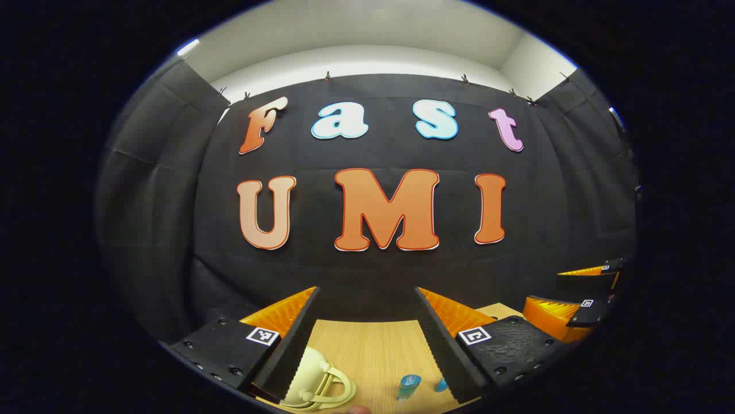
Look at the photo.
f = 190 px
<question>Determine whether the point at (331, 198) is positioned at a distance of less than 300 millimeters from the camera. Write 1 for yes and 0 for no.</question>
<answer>0</answer>
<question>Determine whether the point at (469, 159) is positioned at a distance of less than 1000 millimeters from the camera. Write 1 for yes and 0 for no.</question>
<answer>1</answer>
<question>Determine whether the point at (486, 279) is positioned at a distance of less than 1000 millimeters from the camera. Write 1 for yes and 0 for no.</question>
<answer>1</answer>
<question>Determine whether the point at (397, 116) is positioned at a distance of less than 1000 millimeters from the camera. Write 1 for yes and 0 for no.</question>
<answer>1</answer>
